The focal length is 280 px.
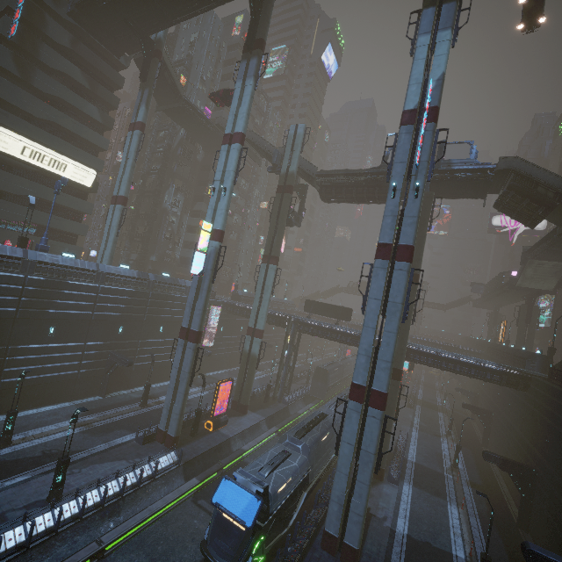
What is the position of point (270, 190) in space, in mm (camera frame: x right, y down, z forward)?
(-3076, -25471, 78750)

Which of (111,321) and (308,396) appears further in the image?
(308,396)

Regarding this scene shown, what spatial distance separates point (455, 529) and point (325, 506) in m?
10.8

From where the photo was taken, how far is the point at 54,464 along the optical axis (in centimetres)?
1942

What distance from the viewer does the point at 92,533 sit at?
1593 centimetres

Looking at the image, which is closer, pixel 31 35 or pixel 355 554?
pixel 355 554

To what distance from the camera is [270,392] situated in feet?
140

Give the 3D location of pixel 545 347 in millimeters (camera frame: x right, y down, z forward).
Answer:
(51438, 12881, 54594)

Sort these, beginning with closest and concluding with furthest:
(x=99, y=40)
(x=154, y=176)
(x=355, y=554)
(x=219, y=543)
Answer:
(x=219, y=543) → (x=355, y=554) → (x=99, y=40) → (x=154, y=176)

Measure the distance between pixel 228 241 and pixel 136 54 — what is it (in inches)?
1437

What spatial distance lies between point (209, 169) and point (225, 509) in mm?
51709

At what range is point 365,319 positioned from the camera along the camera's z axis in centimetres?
1783

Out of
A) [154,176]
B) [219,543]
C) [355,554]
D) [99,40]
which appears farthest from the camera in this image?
[154,176]

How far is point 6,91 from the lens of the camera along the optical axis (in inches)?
1145

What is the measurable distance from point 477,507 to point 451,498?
1.96 m

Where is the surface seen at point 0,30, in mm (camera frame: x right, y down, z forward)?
(-28128, -25135, 28172)

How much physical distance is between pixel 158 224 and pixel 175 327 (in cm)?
1927

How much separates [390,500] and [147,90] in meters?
48.4

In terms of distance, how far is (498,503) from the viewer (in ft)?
84.5

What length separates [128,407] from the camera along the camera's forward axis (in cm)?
2933

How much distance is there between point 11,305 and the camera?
23047 mm

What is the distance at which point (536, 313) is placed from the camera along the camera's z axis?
44094mm

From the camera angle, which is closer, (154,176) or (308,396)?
(308,396)
